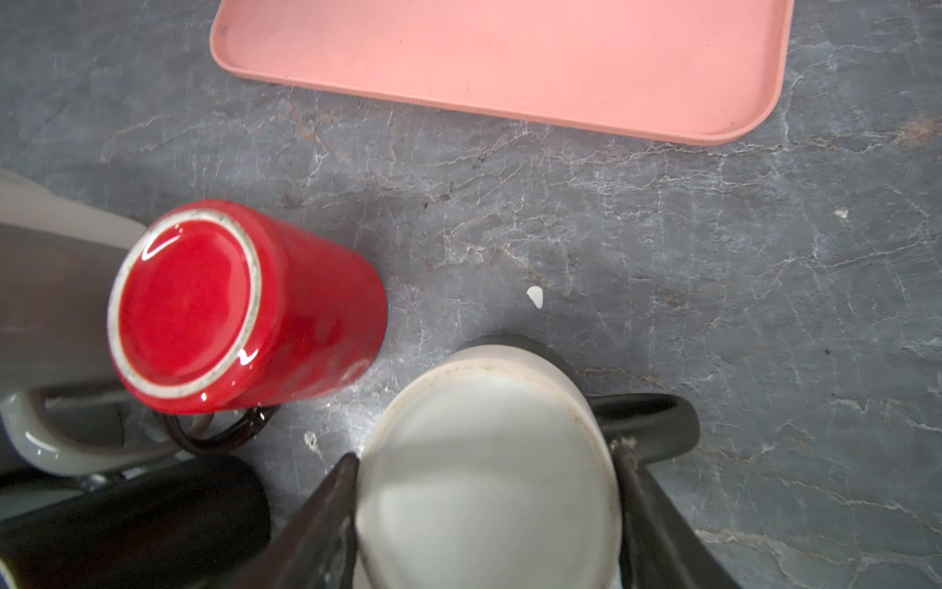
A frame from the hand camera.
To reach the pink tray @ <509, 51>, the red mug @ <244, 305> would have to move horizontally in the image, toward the right.
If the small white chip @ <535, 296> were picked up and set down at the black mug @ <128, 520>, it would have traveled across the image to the left.
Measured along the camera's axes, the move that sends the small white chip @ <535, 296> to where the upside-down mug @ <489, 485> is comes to 2.9 cm left, 3.9 cm down and 11.2 cm back.
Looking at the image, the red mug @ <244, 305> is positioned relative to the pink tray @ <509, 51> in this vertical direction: down.
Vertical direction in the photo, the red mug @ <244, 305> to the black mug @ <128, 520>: down.
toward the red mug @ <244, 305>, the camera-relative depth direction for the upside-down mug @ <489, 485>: farther
